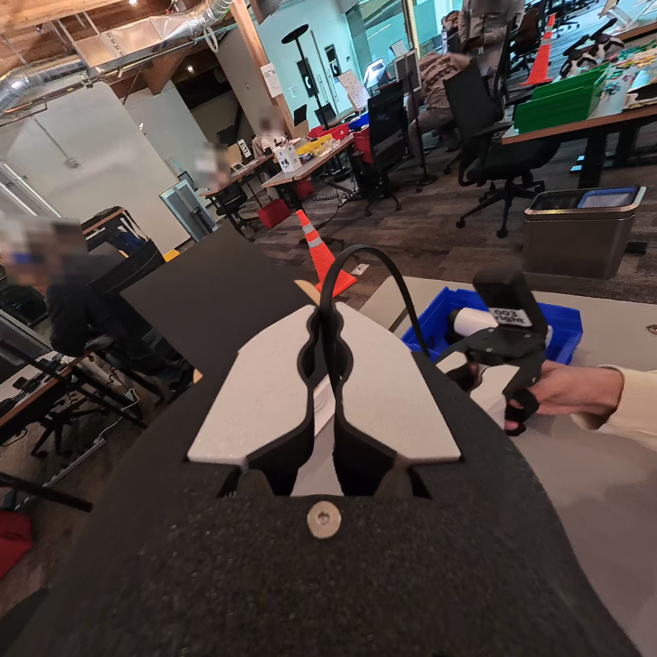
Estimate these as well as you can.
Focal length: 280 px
Question: What's the range from the camera to the smooth grey table at column 604, row 319?
Answer: 611 millimetres

Question: What's the range from the camera to pixel column 537, row 268?
Answer: 1643 millimetres

Question: What's the range from the camera to pixel column 87, row 56?
Answer: 3638 millimetres

